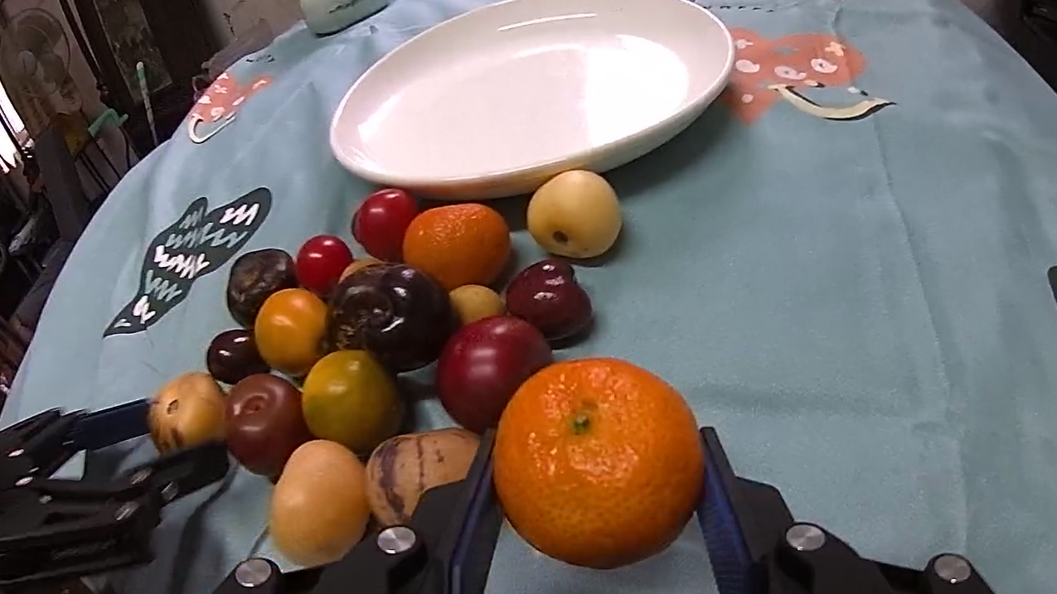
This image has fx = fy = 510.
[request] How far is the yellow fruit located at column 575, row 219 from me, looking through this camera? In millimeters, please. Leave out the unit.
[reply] 201
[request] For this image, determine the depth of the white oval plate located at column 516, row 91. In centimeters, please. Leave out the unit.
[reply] 31.0
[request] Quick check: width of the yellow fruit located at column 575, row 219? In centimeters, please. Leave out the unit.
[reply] 3.9
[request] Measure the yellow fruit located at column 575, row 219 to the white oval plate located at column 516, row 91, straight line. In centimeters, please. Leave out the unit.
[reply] 16.1
